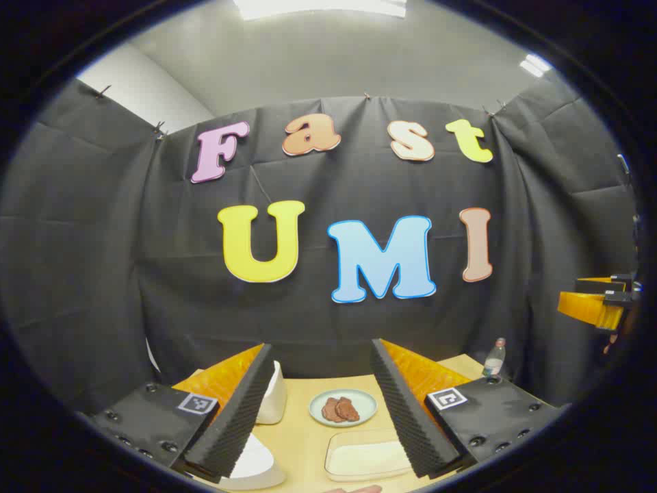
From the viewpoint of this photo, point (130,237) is 72.2 centimetres away.
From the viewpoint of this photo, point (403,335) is 74.8 centimetres away.
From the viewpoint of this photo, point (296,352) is 76.8 centimetres away.
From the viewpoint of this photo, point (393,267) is 74.6 centimetres away.
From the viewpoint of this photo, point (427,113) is 77.8 centimetres away.
